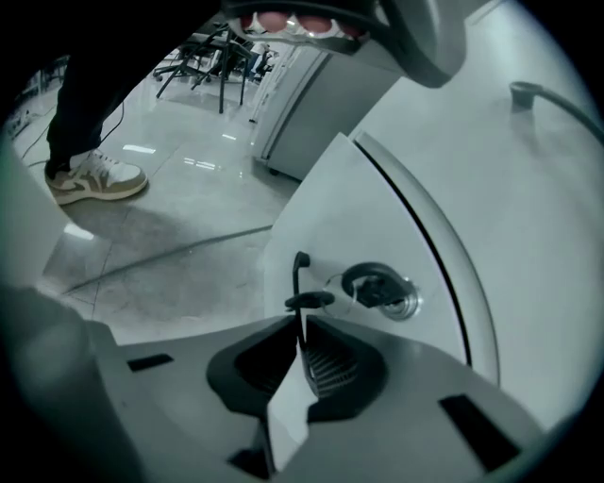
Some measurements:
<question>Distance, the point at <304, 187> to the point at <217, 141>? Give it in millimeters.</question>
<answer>514 millimeters</answer>
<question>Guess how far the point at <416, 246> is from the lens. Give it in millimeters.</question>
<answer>62 millimeters</answer>
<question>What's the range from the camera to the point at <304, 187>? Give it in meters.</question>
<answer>0.182 meters</answer>
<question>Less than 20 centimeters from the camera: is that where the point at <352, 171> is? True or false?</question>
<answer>true</answer>
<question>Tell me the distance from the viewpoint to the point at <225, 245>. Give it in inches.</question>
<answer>10.3 inches</answer>
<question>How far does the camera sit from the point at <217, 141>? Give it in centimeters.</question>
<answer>42.5 centimeters</answer>
